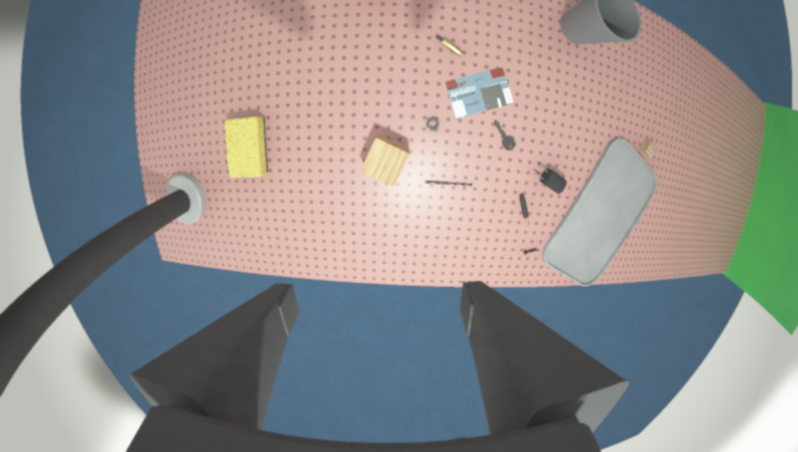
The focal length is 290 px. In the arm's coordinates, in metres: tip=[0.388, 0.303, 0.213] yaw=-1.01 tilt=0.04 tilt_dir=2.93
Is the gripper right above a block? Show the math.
Block: at (385, 160)
Where the gripper would land: (395, 163)
Offset right in the picture ≈ -0.012 m
Offset up in the picture ≈ 0.004 m
Picture right, in the arm's axes = (cos(yaw), sin(yaw)) = (cos(-1.01), sin(-1.01)) = (0.532, -0.847)
Picture up, in the arm's axes = (-sin(yaw), cos(yaw)) = (0.847, 0.532)
Move = offset right * picture right + offset up * picture up = -0.012 * (0.532, -0.847) + 0.004 * (0.847, 0.532) = (-0.003, 0.012) m
Goal = tip + move = (0.388, 0.303) + (-0.003, 0.012) = (0.385, 0.315) m
Distance to move = sqrt((-0.003)^2 + 0.012^2) = 0.012 m
Lined up (within 0.02 m)? 0.012 < 0.02, so yes
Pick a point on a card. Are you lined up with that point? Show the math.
Card: at (479, 92)
Where the gripper would land: (395, 163)
Offset right in the picture ≈ 0.115 m
Offset up in the picture ≈ 0.092 m
Picture right, in the arm's axes = (cos(yaw), sin(yaw)) = (cos(-1.01), sin(-1.01)) = (0.532, -0.847)
Picture up, in the arm's axes = (-sin(yaw), cos(yaw)) = (0.847, 0.532)
Move = offset right * picture right + offset up * picture up = 0.115 * (0.532, -0.847) + 0.092 * (0.847, 0.532) = (0.139, -0.048) m
Goal = tip + move = (0.388, 0.303) + (0.139, -0.048) = (0.527, 0.255) m
Distance to move = sqrt(0.139^2 + (-0.048)^2) = 0.147 m
Lined up (within 0.02 m)? 0.147 >= 0.02, so no
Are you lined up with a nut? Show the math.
Nut: at (429, 121)
Where the gripper would land: (395, 163)
Offset right in the picture ≈ 0.045 m
Offset up in the picture ≈ 0.050 m
Picture right, in the arm's axes = (cos(yaw), sin(yaw)) = (cos(-1.01), sin(-1.01)) = (0.532, -0.847)
Picture up, in the arm's axes = (-sin(yaw), cos(yaw)) = (0.847, 0.532)
Move = offset right * picture right + offset up * picture up = 0.045 * (0.532, -0.847) + 0.050 * (0.847, 0.532) = (0.066, -0.012) m
Goal = tip + move = (0.388, 0.303) + (0.066, -0.012) = (0.454, 0.291) m
Distance to move = sqrt(0.066^2 + (-0.012)^2) = 0.067 m
Lined up (within 0.02 m)? 0.067 >= 0.02, so no
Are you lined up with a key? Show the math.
Key: at (506, 138)
Where the gripper would land: (395, 163)
Offset right in the picture ≈ 0.156 m
Offset up in the picture ≈ 0.030 m
Picture right, in the arm's axes = (cos(yaw), sin(yaw)) = (cos(-1.01), sin(-1.01)) = (0.532, -0.847)
Picture up, in the arm's axes = (-sin(yaw), cos(yaw)) = (0.847, 0.532)
Move = offset right * picture right + offset up * picture up = 0.156 * (0.532, -0.847) + 0.030 * (0.847, 0.532) = (0.108, -0.116) m
Goal = tip + move = (0.388, 0.303) + (0.108, -0.116) = (0.496, 0.187) m
Distance to move = sqrt(0.108^2 + (-0.116)^2) = 0.158 m
Lined up (within 0.02 m)? 0.158 >= 0.02, so no
